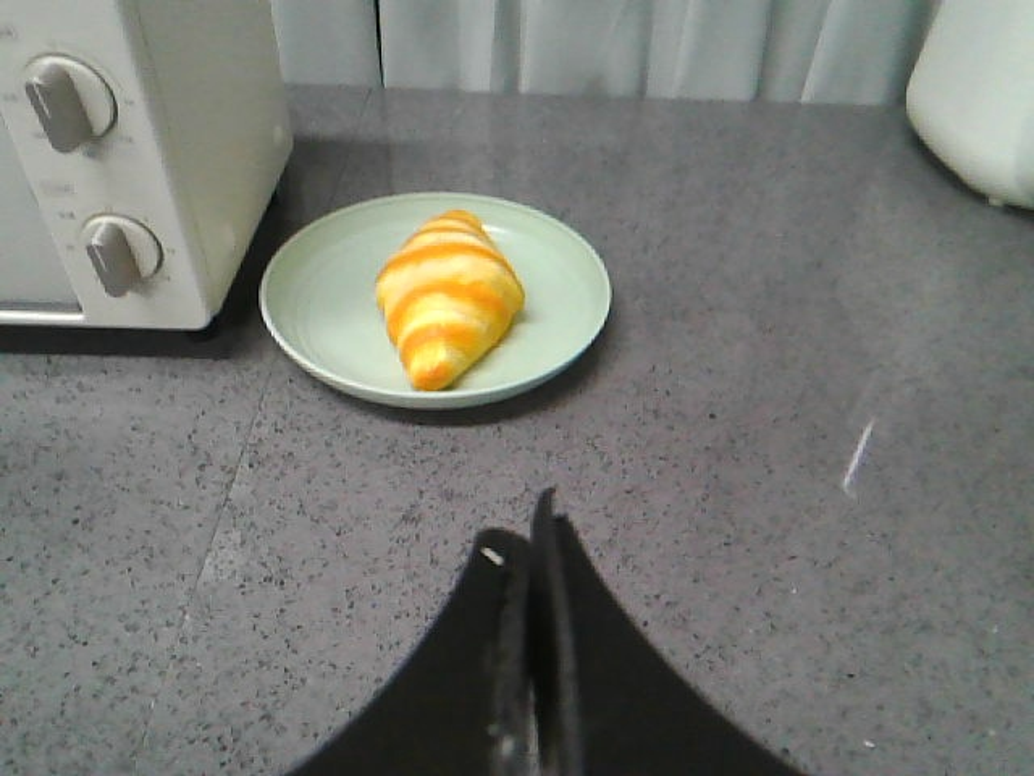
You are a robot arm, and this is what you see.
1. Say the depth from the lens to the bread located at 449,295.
It's roughly 41.7 centimetres from the lens.
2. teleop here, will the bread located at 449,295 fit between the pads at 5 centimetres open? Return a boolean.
False
